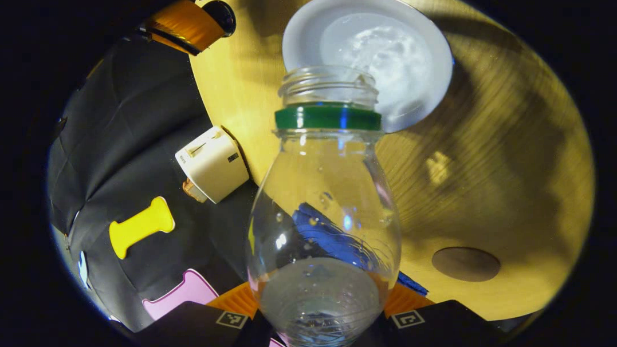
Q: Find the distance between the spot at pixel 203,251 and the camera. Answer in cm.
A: 39.5 cm
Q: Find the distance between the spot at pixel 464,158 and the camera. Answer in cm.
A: 10.1 cm
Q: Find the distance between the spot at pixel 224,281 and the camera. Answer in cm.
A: 34.5 cm
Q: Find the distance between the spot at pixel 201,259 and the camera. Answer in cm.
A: 37.7 cm
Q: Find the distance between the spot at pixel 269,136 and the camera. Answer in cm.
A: 30.5 cm
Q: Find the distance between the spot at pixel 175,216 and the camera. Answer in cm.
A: 45.3 cm
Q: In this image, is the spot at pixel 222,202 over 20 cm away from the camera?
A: yep
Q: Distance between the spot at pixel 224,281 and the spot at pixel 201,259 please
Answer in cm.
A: 9.3 cm
